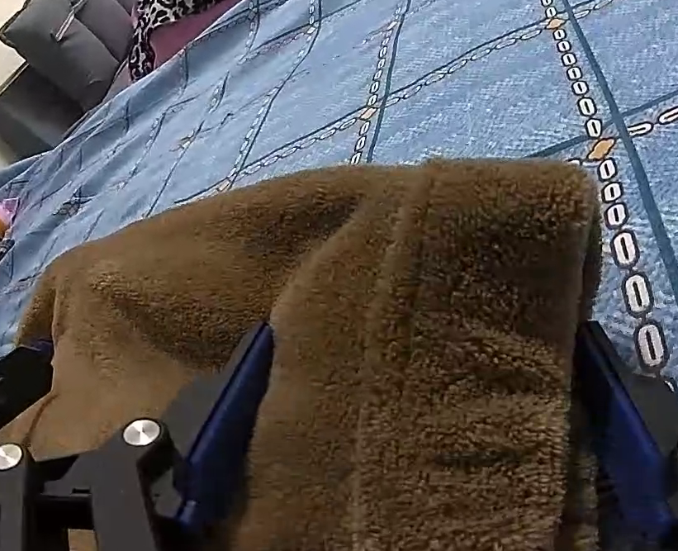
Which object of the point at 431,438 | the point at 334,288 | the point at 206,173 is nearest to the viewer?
the point at 431,438

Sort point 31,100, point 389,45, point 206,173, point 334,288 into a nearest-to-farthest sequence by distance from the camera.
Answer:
point 334,288 < point 389,45 < point 206,173 < point 31,100

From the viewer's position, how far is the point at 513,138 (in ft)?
0.68

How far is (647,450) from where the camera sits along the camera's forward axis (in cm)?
6.6

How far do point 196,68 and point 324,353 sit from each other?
682 millimetres

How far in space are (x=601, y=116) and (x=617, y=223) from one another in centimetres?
6.8

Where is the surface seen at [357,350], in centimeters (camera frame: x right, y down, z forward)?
(0.3, 1.5, 10.1)

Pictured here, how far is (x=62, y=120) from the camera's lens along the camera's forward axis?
1.39 m

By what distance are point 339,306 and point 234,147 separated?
345 mm

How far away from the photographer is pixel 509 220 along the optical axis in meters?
0.10

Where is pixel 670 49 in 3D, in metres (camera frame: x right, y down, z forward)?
(0.145, -0.097, 0.172)

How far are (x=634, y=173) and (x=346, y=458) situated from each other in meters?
0.13

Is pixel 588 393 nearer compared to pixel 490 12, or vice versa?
pixel 588 393

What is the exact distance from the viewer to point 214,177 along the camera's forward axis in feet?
1.34

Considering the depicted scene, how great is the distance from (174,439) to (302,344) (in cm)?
3.6

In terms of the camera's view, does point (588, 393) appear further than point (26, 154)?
No

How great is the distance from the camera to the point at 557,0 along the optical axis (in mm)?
256

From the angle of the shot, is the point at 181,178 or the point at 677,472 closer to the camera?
the point at 677,472

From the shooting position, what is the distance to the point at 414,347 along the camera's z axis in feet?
0.30

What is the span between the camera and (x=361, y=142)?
29.5 cm

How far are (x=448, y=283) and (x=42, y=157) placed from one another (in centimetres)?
116.8

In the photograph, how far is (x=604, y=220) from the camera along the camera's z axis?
14.1 cm

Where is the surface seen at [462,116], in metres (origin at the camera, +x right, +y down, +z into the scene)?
(0.062, -0.081, 0.244)
